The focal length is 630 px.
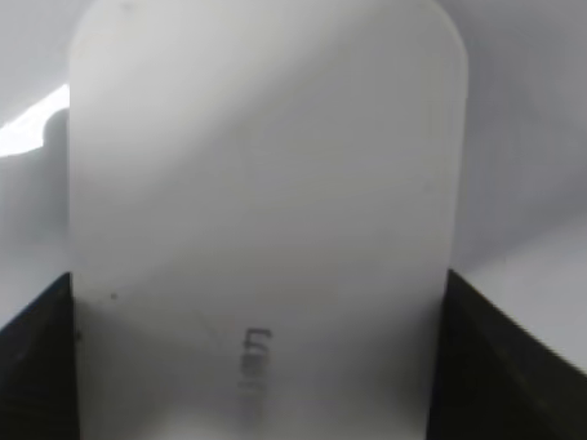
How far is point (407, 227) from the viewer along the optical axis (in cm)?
10.2

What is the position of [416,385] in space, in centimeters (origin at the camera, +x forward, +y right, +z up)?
(11.0, 2.0, -2.8)

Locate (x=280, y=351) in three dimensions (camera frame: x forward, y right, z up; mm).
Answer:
(106, -2, -22)

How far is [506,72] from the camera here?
0.455ft

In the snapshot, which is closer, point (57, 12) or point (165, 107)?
point (165, 107)

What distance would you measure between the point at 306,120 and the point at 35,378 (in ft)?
0.175

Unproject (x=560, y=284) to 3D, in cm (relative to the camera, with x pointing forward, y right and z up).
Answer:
(16.0, 6.5, -1.5)

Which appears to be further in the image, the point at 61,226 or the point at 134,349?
the point at 61,226

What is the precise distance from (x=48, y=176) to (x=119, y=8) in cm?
5.6

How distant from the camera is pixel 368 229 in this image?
10.2cm

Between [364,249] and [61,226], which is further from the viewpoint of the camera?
[61,226]

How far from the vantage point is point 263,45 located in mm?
95

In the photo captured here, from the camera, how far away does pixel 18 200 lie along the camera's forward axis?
0.137m

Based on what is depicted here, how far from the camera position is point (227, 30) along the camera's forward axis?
0.094 meters

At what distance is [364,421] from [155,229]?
0.159ft

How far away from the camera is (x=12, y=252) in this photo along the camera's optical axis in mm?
141

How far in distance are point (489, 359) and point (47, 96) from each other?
99mm

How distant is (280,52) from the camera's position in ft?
0.313

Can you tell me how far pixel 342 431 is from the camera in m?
0.112

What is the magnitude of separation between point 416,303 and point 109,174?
54 mm
